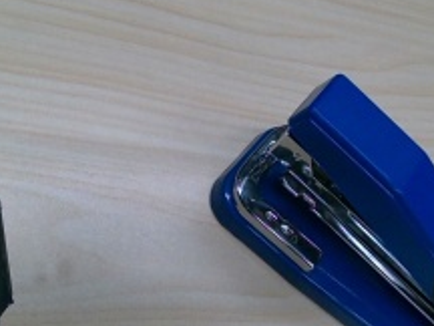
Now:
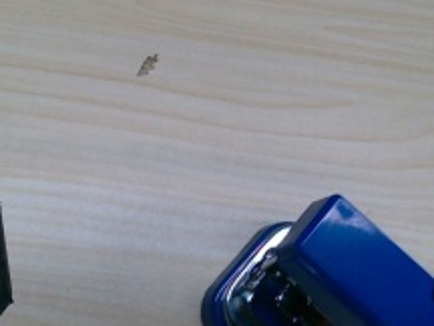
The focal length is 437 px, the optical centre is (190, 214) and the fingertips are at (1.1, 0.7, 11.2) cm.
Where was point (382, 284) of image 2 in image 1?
[378, 144]
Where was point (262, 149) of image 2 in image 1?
[258, 69]
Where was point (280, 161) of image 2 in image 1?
[273, 80]
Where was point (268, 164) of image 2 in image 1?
[263, 81]
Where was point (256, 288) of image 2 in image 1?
[262, 172]
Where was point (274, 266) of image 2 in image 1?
[278, 149]
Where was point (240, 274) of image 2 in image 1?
[246, 164]
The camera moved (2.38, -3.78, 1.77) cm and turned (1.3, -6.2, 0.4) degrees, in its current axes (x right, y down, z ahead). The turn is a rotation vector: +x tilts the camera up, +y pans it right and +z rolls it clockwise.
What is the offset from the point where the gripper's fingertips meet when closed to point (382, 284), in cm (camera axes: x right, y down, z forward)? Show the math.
Match in image 1: (378, 144)
Lens distortion: small
Without the rotation = (378, 144) rotated by (-1.3, 6.2, -0.4) degrees = (436, 149)
Shift in y = 149 - 284 = -135 px
Pixels from centre = 149 - 214 = -65 px
Depth = (focal length · move down - pixels from centre · move ahead) / shift = (437 · (-3.78) - (-65) · 1.77) / (-135) = (-1651.86 - (-115.05)) / (-135) = -1536.81 / (-135) = 11.4 cm
Right of the camera = (x - centre x) · depth / focal length = (382 - 190) · 11.4 / 437 = 5.0 cm
Down from the camera = (y - centre y) · depth / focal length = (284 - 214) · 11.4 / 437 = 1.8 cm
Offset = (right, down, depth) - fingertips = (5.0, 1.8, 11.4) - (1.1, 0.7, 11.2) = (3.9, 1.1, 0.2) cm
Between the fingers? maybe
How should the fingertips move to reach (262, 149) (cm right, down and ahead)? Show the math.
Match in image 1: (258, 69)
Lens distortion: small
Without the rotation = (258, 69) rotated by (-1.3, 6.2, -0.4) degrees = (306, 76)
Shift in y = 76 - 149 = -73 px
Pixels from centre = 76 - 214 = -138 px
Depth = (focal length · move down - pixels from centre · move ahead) / shift = (437 · (-3.78) - (-138) · 1.77) / (-73) = (-1651.86 - (-244.26)) / (-73) = -1407.6 / (-73) = 19.3 cm
Right of the camera = (x - centre x) · depth / focal length = (262 - 190) · 19.3 / 437 = 3.2 cm
Down from the camera = (y - centre y) · depth / focal length = (149 - 214) · 19.3 / 437 = -2.9 cm
Offset = (right, down, depth) - fingertips = (3.2, -2.9, 19.3) - (1.1, 0.7, 11.2) = (2.1, -3.6, 8.1) cm
Between the fingers? no
